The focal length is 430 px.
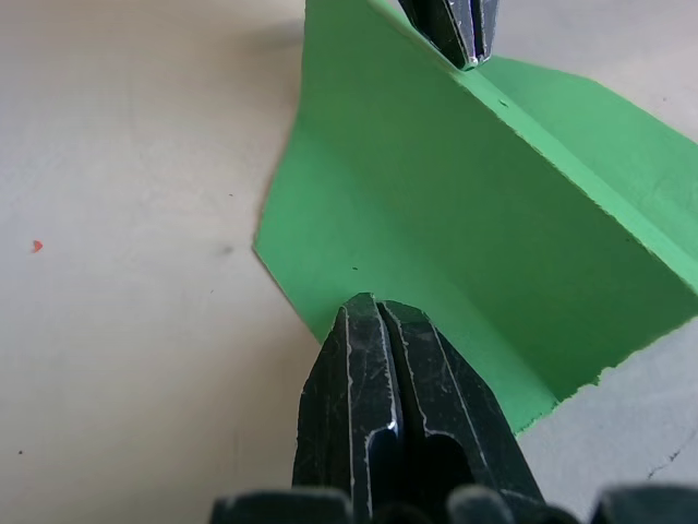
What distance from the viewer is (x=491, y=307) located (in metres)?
0.099

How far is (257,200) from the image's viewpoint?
12.2cm

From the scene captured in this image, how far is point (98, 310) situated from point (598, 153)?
0.480 feet

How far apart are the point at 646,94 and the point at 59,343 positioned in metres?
0.190

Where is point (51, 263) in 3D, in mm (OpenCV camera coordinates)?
(-79, 1, 112)

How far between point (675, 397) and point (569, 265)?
44 mm

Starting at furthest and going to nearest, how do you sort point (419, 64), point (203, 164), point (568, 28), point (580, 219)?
point (568, 28), point (203, 164), point (419, 64), point (580, 219)

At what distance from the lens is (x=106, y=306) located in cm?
10.6

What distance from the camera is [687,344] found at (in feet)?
0.332

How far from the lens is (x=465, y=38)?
0.094 meters

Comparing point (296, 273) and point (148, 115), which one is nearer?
point (296, 273)

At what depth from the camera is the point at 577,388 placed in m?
0.090

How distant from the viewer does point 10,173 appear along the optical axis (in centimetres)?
12.5

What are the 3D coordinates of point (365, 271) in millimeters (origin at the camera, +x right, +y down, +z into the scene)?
(4, 3, 108)

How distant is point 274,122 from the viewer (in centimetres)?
13.5

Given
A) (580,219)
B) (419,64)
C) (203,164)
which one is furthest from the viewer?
(203,164)

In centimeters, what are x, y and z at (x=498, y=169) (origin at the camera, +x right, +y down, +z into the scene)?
(3.3, -1.9, 9.3)

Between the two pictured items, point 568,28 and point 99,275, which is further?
point 568,28

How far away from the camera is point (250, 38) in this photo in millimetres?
152

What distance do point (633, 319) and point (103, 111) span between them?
0.156 metres

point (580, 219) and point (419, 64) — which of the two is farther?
point (419, 64)

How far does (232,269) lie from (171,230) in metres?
0.022

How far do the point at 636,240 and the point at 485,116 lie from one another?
40 mm
